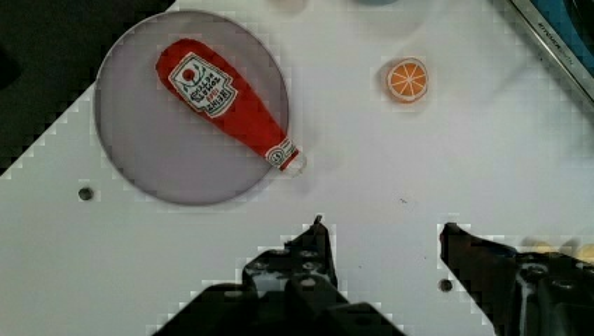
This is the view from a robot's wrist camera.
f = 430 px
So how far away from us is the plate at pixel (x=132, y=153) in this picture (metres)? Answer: I'd say 0.520 metres.
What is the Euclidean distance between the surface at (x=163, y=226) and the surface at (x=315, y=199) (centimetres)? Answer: Straight line: 19.6 centimetres.
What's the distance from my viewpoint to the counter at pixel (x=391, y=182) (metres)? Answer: It's 0.562 metres away.
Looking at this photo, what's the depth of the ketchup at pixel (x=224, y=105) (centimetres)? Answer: Somewhere near 49.2 centimetres.
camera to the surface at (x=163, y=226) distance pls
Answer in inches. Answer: Around 21.5 inches.
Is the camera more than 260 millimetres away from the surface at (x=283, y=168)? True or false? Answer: True
